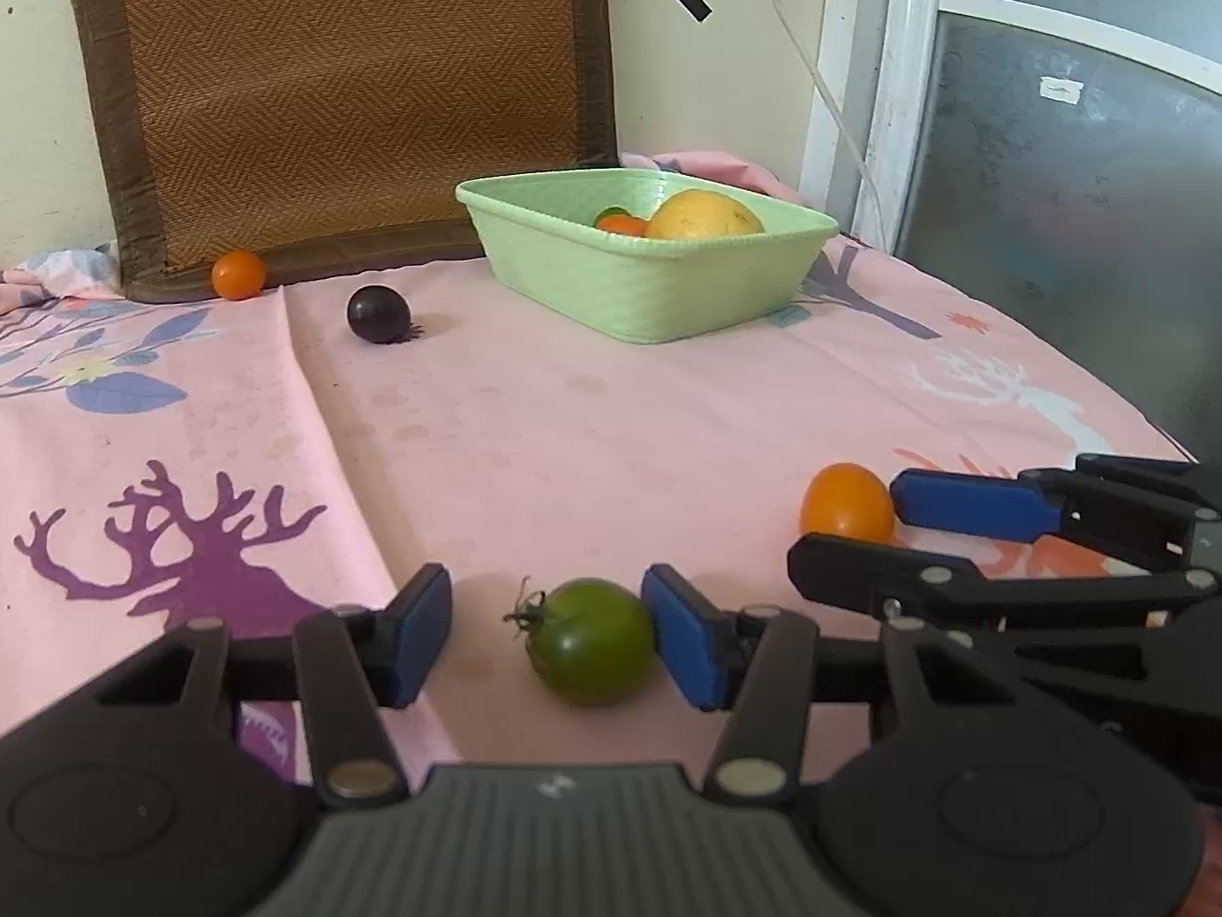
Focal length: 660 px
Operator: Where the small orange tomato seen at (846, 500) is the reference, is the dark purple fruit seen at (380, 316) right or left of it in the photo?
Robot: left
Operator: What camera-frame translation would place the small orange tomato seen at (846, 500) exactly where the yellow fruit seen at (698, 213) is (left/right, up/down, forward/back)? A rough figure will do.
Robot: left by 1in, up by 5in, forward by 5in
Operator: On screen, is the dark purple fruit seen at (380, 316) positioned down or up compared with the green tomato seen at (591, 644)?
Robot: up
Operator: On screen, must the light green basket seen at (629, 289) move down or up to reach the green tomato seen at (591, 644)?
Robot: down
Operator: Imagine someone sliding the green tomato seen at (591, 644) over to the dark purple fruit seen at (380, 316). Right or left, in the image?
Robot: left
